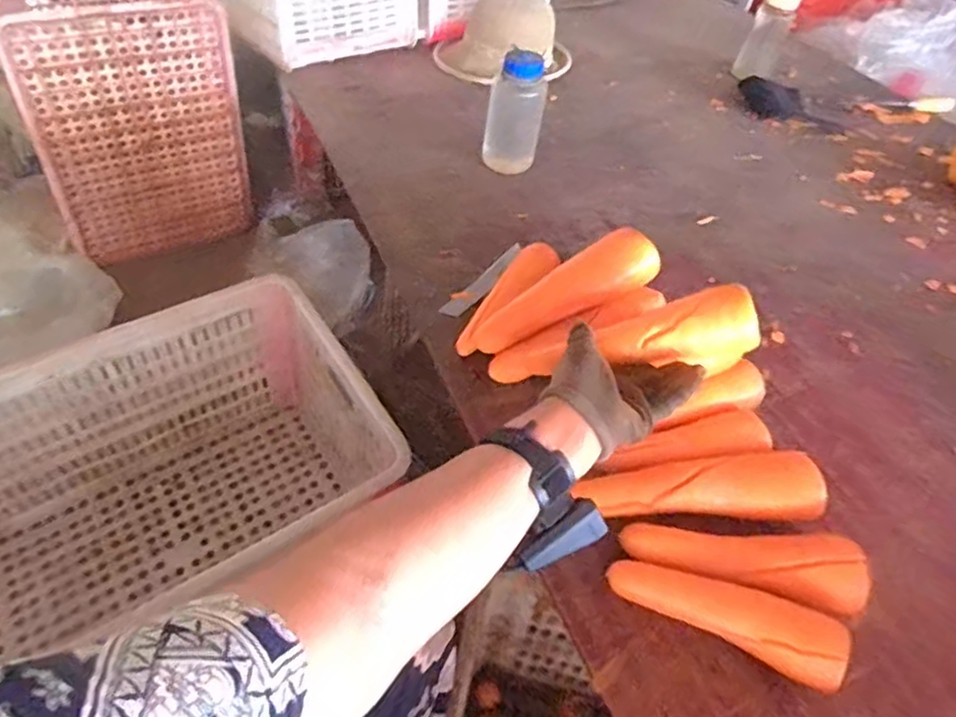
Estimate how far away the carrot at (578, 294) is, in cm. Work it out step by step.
Endpoints: (477, 336), (659, 253)
Real span ≈ 22.2 cm
Span in the image = √((659 − 477)² + (336 − 253)²) = 200 px
Focal length ≈ 630 px
Distance from the camera = focal length × real span ÷ span in the image = 630 × 22.2 ÷ 200 = 69.9 cm
